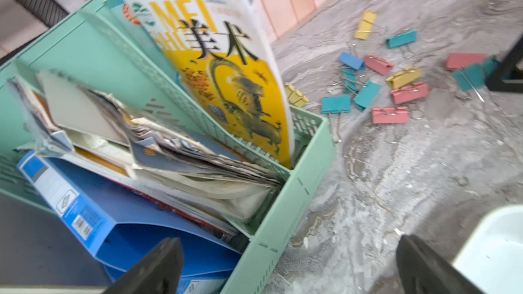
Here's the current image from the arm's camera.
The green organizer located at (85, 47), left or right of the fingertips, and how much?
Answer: 25.0 cm to the left, approximately.
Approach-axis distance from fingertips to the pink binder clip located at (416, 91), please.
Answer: Around 27.6 cm forward.
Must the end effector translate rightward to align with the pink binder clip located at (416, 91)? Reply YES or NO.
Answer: YES
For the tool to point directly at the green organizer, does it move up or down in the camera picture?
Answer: Up, toward the green organizer.
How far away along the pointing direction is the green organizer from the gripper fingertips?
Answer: Still 22.4 cm.
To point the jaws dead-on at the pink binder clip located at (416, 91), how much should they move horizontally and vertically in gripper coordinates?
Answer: The gripper should go 20.1 cm to the right and 4.3 cm down.
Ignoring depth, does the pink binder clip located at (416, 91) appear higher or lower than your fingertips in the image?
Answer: In the image, the pink binder clip located at (416, 91) appears higher than the fingertips.
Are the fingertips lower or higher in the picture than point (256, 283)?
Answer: In the picture, the fingertips appear higher than point (256, 283).
